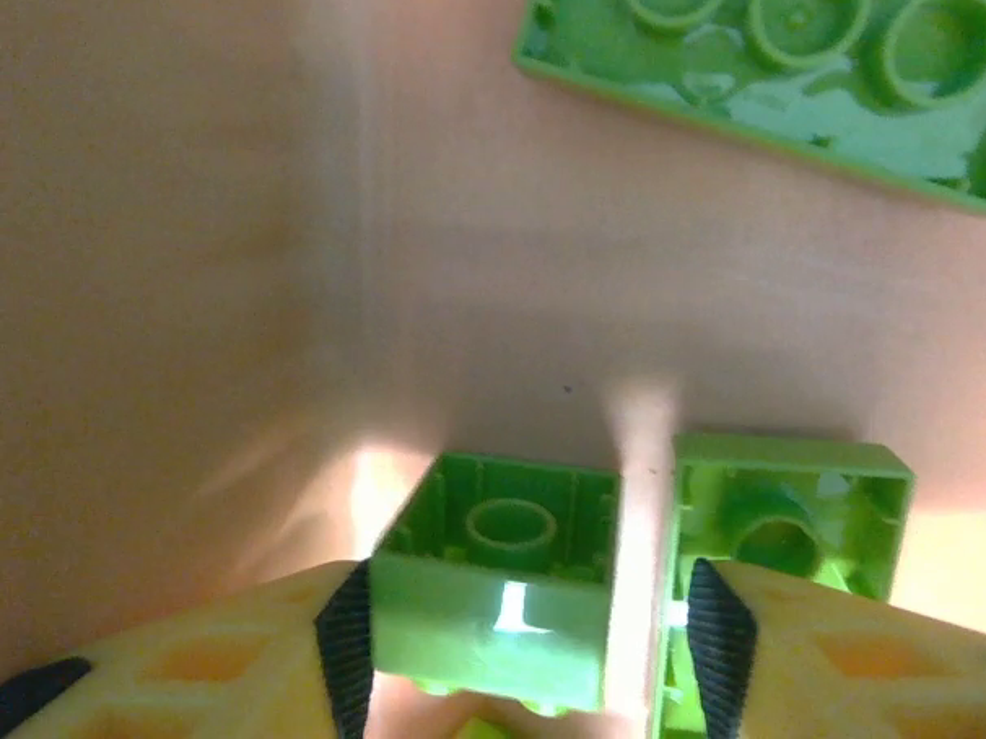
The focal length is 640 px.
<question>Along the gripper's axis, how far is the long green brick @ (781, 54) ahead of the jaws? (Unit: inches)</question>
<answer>0.8 inches</answer>
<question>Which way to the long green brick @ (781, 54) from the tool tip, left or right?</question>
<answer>Right</answer>
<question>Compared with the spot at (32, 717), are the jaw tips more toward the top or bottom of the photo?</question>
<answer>Top</answer>
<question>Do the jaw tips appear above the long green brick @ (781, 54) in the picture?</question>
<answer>No</answer>
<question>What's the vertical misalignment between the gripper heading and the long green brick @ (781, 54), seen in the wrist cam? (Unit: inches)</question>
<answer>Up: 2.8 inches</answer>
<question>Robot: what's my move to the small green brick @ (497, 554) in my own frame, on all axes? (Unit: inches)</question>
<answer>Left: 0.2 inches, then up: 0.3 inches, then back: 0.0 inches</answer>
